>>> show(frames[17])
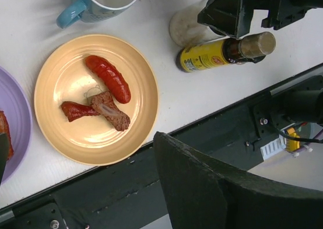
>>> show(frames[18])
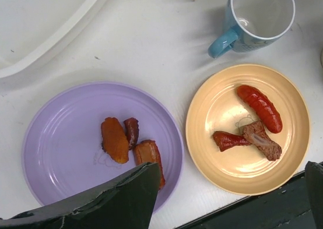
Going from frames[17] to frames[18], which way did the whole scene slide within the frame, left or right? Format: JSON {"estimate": "right"}
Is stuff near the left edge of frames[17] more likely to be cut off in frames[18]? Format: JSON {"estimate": "no"}
